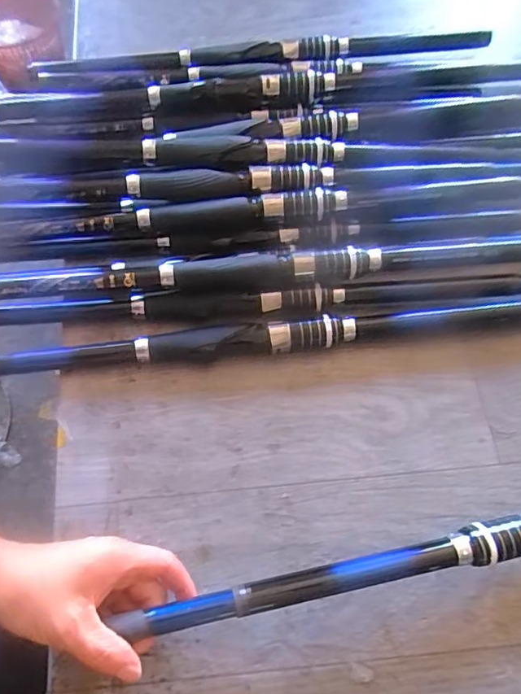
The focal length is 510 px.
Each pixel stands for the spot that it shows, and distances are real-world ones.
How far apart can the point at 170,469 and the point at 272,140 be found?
31.6 centimetres

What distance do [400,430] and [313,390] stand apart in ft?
0.257

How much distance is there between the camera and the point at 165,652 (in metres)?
0.358

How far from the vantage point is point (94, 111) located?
53.1cm

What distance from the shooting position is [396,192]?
0.472 metres

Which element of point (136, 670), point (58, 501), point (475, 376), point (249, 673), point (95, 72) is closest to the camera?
point (136, 670)

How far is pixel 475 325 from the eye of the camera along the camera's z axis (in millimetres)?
463

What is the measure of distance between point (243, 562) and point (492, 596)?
0.183 metres

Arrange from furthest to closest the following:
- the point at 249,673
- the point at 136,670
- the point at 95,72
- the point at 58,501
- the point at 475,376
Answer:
the point at 95,72 → the point at 475,376 → the point at 58,501 → the point at 249,673 → the point at 136,670

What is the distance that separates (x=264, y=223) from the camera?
0.475 meters

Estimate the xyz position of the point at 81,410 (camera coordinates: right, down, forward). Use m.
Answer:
(-0.154, 0.055, 0.428)

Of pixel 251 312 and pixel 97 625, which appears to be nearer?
pixel 97 625

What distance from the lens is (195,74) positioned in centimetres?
54.9

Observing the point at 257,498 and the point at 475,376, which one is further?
the point at 475,376

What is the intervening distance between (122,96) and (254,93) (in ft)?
0.450

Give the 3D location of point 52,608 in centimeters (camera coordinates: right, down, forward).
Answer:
(-12.6, 15.9, 29.6)

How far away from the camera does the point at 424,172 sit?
50.3cm

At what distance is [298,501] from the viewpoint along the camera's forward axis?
16.00 inches

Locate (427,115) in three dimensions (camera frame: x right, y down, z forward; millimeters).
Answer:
(167, -233, 538)

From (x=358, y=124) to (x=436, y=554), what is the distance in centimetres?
39.4

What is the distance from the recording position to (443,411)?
0.441 meters

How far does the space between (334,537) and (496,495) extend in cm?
13.3
